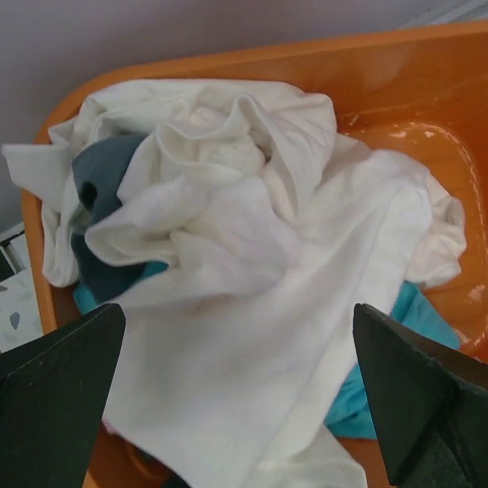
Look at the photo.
I need the approach-axis distance from the fingertips to the cloth at (348, 419). (in inches)
Answer: 0.7 inches
For alignment with the cloth at (348, 419), would you move the gripper left or right?
Answer: right
